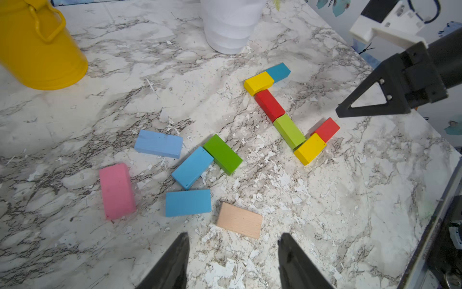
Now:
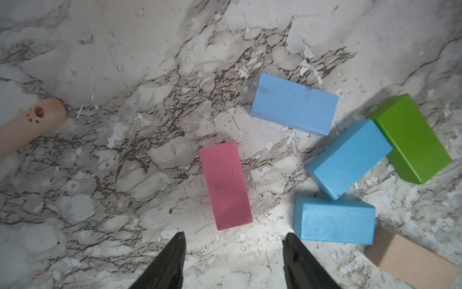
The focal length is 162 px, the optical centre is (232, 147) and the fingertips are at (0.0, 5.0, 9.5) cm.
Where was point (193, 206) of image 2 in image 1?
[92, 213]
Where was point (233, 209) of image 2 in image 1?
[120, 205]
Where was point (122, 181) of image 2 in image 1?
[32, 203]
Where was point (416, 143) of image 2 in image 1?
[223, 154]
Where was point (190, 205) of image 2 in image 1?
[89, 212]
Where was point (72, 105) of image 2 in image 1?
[5, 156]
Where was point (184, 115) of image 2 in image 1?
[93, 155]
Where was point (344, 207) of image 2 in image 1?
[190, 191]
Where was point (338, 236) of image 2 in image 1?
[189, 209]
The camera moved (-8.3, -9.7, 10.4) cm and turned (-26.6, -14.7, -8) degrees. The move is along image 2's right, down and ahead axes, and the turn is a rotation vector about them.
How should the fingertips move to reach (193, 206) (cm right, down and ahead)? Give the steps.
In image 1: (92, 213)
Lens distortion: small
With the camera's turn undone = (92, 213) rotated by (26.6, 14.7, 8) degrees = (155, 117)
Parallax in y = 117 − 206 = -89 px
Pixels from centre = 117 − 147 = -30 px
Depth = (focal length × move down − pixels from centre × move ahead) ÷ parallax = (162 × (-9.7) − (-30) × 10.4) ÷ (-89) = (-1571.4 − (-312)) ÷ (-89) = -1259.4 ÷ (-89) = 14.2 cm
Right of the camera ≈ -3.4 cm
Down from the camera ≈ 4.9 cm
From the fingertips = (right, down, depth) − fingertips = (-3.4, 4.9, 14.2) − (0.0, 5.0, 9.5) = (-3.4, -0.1, 4.7) cm
Between the fingers? no
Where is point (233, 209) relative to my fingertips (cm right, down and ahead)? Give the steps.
In image 1: (120, 205)
Lens distortion: small
With the camera's turn undone = (120, 205) rotated by (26.6, 14.7, 8) degrees = (175, 114)
Parallax in y = 114 − 209 = -95 px
Pixels from centre = 114 − 147 = -33 px
Depth = (focal length × move down − pixels from centre × move ahead) ÷ parallax = (162 × (-9.7) − (-33) × 10.4) ÷ (-95) = (-1571.4 − (-343.2)) ÷ (-95) = -1228.2 ÷ (-95) = 12.9 cm
Right of the camera ≈ 0.0 cm
Down from the camera ≈ 4.6 cm
From the fingertips = (right, down, depth) − fingertips = (0.0, 4.6, 12.9) − (0.0, 5.0, 9.5) = (0.0, -0.4, 3.4) cm
Between the fingers? no
